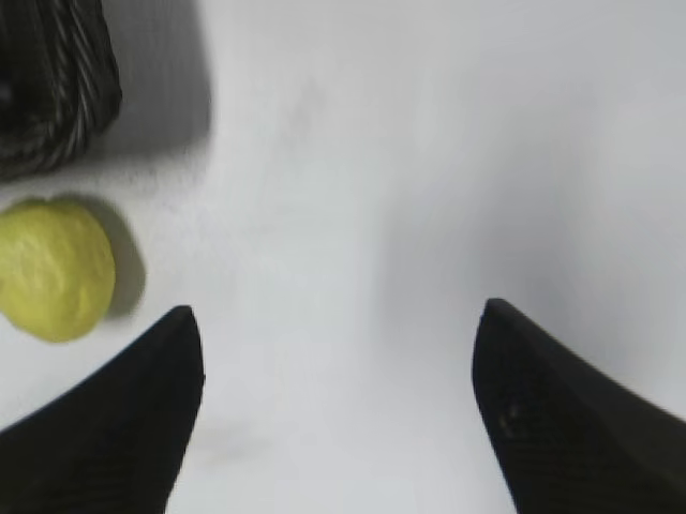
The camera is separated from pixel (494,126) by 31 cm.
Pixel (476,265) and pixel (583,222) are 7 cm apart.
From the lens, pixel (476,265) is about 32 cm away.
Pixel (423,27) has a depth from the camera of 31 cm.
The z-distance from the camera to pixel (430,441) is 34 cm.
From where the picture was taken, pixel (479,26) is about 30 cm away.
